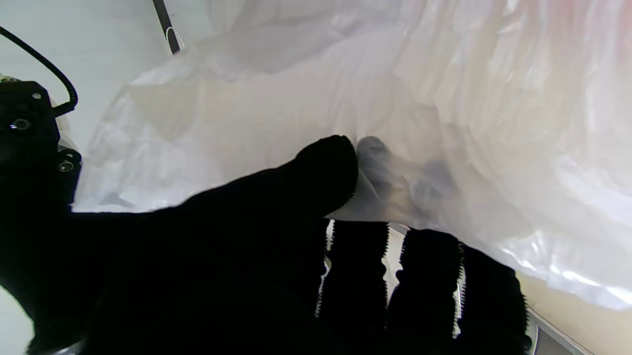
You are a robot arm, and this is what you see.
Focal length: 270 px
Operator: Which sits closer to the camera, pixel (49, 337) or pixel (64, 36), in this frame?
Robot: pixel (49, 337)
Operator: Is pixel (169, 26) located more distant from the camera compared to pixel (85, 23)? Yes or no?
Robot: yes
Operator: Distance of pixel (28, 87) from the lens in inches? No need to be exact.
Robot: approximately 6 inches
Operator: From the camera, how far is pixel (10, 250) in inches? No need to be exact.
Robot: approximately 6 inches
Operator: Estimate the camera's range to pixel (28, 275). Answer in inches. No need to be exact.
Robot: approximately 5 inches
